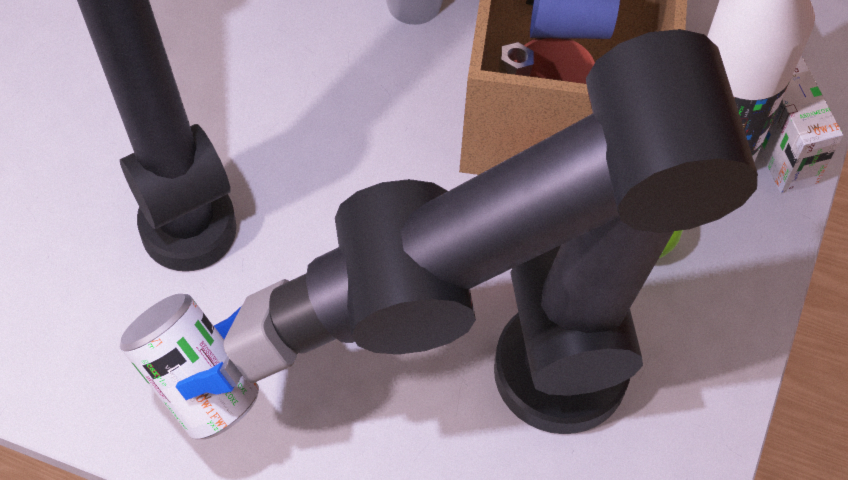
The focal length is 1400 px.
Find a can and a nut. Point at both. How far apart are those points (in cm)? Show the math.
Can: at (180, 355), depth ≈ 117.0 cm
Nut: at (517, 55), depth ≈ 141.4 cm
Gap in the image plane ≈ 41.1 cm
Depth gap = 141.4 - 117.0 = 24.4 cm
Total distance = √(gap in the image plane² + depth gap²) = √(41.1² + 24.4²) = 47.8 cm
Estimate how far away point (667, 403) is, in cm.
134.5
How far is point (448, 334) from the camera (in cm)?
112.4
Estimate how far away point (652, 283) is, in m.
1.406
